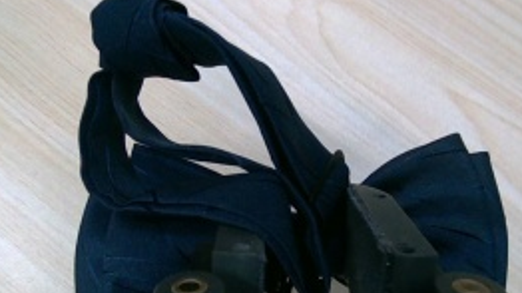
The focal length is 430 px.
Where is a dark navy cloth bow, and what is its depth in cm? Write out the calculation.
Position in the image: (162, 200)
Opposite edges: (83, 163), (348, 171)
Apparent size = √((348 - 83)² + (171 - 163)²) = 265 px
True size ≈ 6.8 cm
Distance = focal length · true size / apparent size = 430 · 6.8 / 265 = 11.0 cm
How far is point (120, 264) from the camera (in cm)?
10.2
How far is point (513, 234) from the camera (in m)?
0.180
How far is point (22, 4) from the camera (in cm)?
18.9
